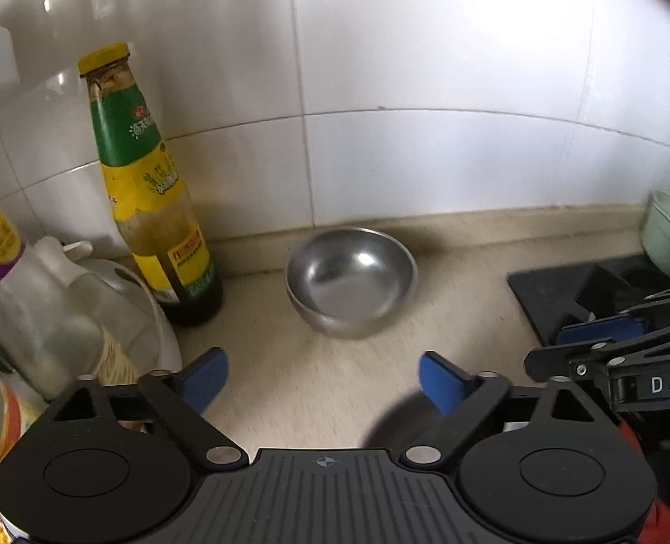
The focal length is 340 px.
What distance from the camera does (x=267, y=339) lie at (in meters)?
0.30

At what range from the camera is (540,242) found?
395 mm

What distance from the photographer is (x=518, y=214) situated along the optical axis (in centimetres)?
37.4

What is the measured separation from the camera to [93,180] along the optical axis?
0.27m

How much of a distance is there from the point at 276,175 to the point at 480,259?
246mm

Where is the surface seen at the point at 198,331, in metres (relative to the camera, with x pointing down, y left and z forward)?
(0.058, 0.133, 0.312)

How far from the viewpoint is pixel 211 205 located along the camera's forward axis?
31.7 centimetres

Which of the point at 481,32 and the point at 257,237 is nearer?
the point at 481,32

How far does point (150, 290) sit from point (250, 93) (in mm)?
196

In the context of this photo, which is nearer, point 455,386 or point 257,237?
point 455,386

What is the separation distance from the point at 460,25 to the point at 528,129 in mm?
141

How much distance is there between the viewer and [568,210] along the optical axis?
38.2 cm

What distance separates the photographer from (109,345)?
0.550ft

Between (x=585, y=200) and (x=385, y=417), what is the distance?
16.07 inches

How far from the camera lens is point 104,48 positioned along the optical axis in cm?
15.0

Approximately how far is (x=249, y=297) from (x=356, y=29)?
10.80 inches

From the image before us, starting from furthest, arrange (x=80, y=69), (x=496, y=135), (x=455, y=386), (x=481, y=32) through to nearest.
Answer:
1. (x=496, y=135)
2. (x=481, y=32)
3. (x=80, y=69)
4. (x=455, y=386)

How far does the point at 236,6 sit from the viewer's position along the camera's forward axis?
0.20 metres

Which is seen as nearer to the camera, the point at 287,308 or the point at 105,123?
the point at 105,123

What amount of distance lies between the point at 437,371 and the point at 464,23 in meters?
0.29

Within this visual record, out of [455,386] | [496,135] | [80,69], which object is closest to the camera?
[455,386]

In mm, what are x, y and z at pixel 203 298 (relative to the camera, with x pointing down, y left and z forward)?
(25, 123, 302)

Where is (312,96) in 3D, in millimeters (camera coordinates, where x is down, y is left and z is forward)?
(-149, 18, 262)
